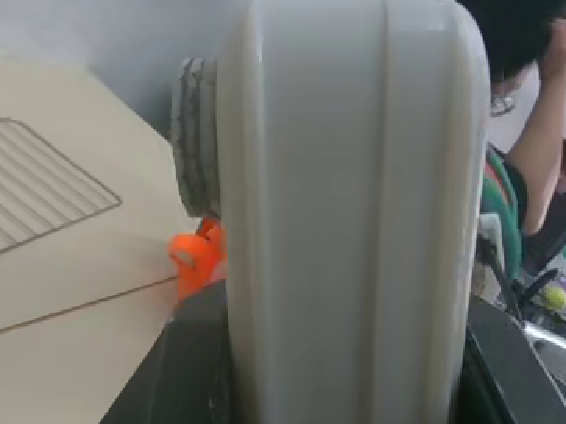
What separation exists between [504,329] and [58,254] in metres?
0.45

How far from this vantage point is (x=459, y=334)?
6.6 centimetres

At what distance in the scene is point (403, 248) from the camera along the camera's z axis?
6.3cm

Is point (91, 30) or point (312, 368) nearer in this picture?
point (312, 368)

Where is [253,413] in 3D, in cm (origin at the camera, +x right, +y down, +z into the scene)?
(-0.3, 2.2, 6.6)

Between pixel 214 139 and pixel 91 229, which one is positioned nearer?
pixel 214 139

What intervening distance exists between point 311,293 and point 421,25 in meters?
0.03

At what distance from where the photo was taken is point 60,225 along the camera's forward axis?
506mm

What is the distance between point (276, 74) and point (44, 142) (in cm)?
61.1

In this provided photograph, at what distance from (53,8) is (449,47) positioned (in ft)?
2.67

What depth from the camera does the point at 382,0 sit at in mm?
67

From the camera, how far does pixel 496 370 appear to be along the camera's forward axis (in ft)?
0.21

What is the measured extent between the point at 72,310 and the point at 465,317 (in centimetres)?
39.0

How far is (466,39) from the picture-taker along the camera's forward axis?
2.52 inches

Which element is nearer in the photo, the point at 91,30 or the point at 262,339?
the point at 262,339

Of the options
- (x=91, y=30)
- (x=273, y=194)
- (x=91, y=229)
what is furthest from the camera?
(x=91, y=30)

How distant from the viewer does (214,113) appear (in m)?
0.07

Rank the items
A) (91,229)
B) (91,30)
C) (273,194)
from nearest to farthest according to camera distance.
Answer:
(273,194) < (91,229) < (91,30)

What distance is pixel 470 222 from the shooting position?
64mm

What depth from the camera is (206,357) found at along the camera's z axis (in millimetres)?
67

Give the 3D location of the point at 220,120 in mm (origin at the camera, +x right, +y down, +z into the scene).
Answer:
(-7, -10, 67)

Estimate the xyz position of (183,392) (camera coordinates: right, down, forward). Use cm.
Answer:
(-1.0, 1.8, 6.1)

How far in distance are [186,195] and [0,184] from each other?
1.591 feet
